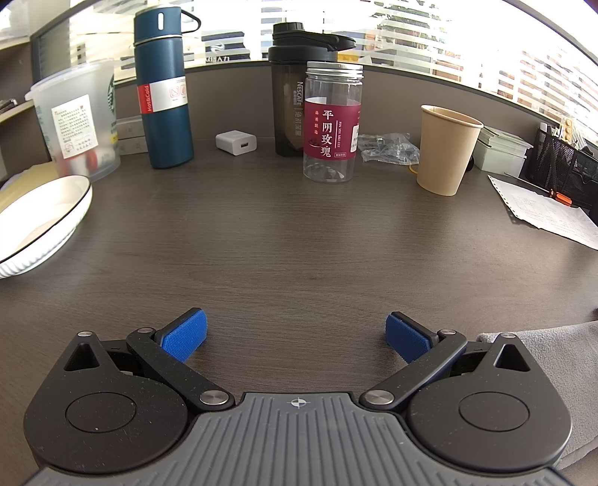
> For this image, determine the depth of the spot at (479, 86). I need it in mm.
The spot at (479, 86) sits about 344 millimetres away.
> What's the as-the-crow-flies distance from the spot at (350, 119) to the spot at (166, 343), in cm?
~25.7 centimetres
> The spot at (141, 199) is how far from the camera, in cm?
The camera is 27.5 centimetres from the spot at (141, 199).
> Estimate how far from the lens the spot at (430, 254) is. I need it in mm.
About 208 millimetres from the camera.
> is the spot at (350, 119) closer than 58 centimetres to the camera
yes
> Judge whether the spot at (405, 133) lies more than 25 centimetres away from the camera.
yes
